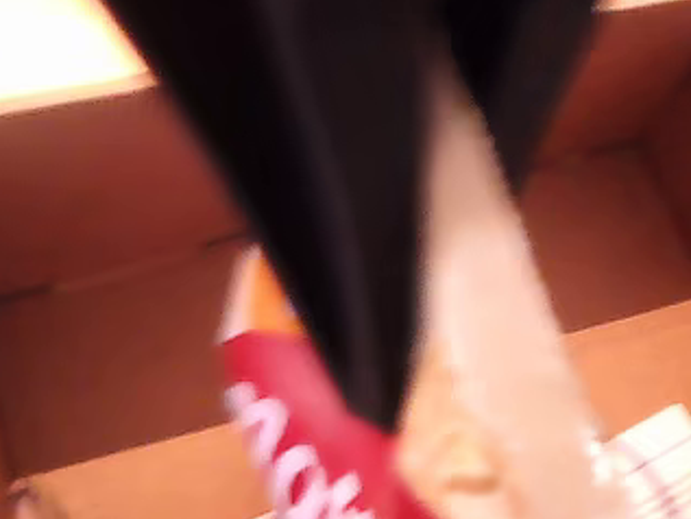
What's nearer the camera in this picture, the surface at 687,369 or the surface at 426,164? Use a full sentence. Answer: Of the surface at 687,369 and the surface at 426,164, nearest the camera position is the surface at 426,164.
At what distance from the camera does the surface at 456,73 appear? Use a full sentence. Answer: Along the camera's viewing axis, the surface at 456,73 is 0.111 meters out.
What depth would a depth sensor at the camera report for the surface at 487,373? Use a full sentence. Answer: In this image, the depth of the surface at 487,373 is roughly 0.103 meters.
